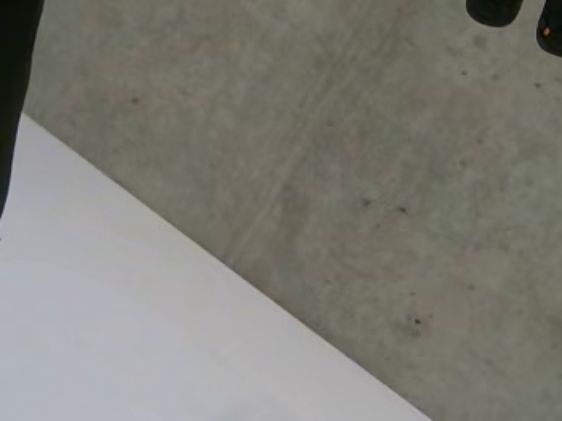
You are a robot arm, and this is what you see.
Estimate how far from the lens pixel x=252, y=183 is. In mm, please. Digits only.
723

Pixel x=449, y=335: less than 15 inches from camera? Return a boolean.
false

